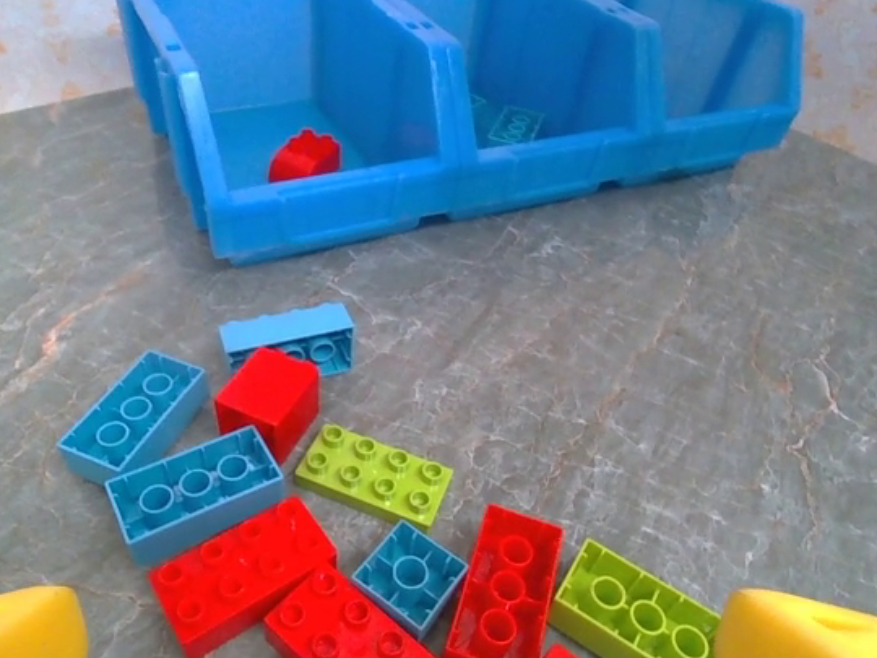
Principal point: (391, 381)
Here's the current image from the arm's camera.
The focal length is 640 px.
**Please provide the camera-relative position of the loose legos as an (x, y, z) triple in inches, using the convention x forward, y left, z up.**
(8.6, 0.4, -3.5)

